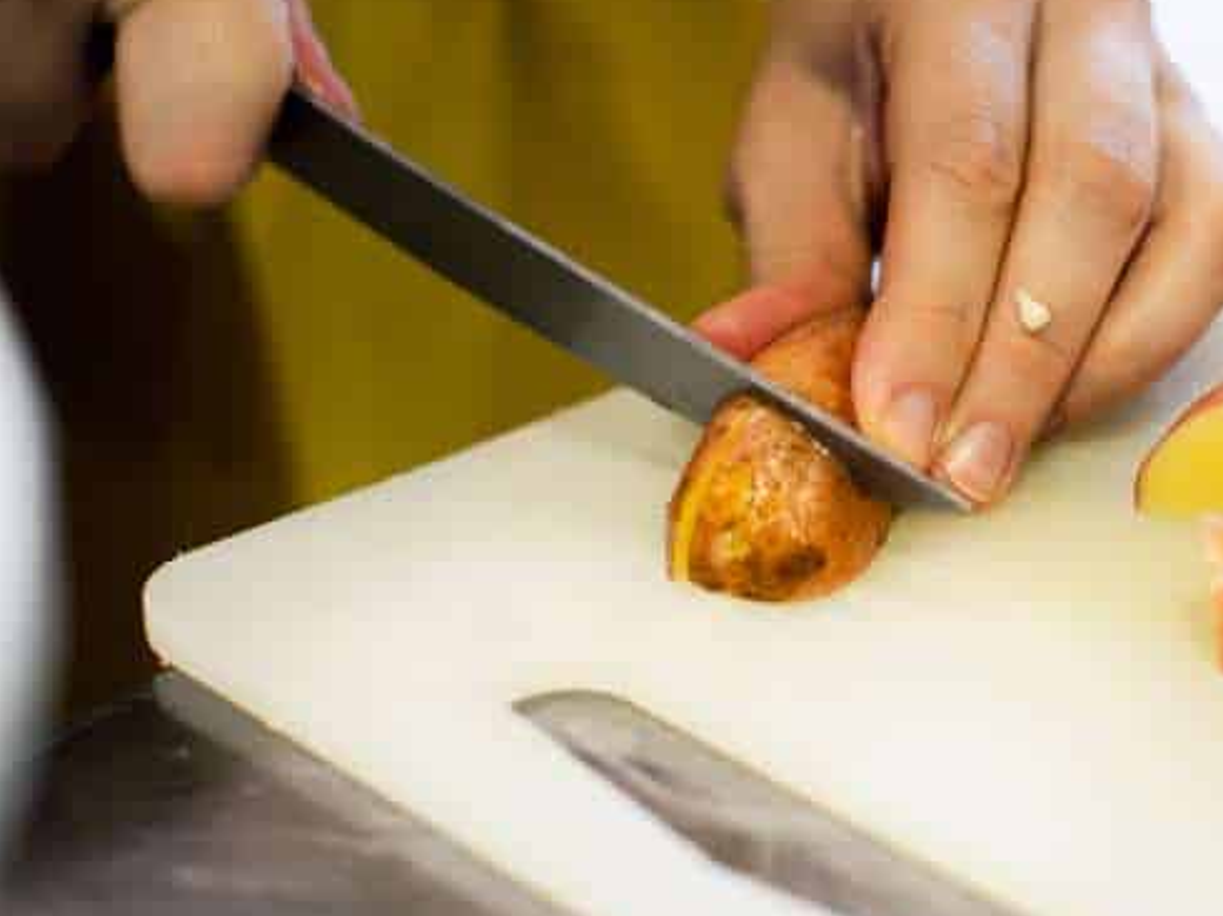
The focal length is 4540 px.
Going straight from the knife at pixel (x=557, y=293) to the potato at pixel (x=777, y=485) covers 2.2 inches.
Judging by eye, the potato at pixel (x=777, y=485) is 28.7 inches from the camera.
